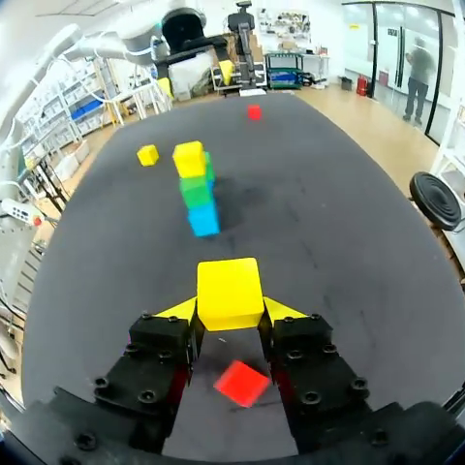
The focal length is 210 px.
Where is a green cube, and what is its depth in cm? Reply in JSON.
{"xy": [197, 194], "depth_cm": 23.1}
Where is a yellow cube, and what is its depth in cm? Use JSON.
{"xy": [229, 302], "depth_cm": 9.2}
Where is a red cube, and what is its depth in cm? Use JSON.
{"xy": [242, 383], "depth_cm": 12.0}
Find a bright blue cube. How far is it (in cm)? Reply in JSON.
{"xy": [203, 218], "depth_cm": 23.7}
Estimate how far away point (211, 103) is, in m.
0.62
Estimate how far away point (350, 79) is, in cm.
302.7
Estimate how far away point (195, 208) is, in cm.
24.3
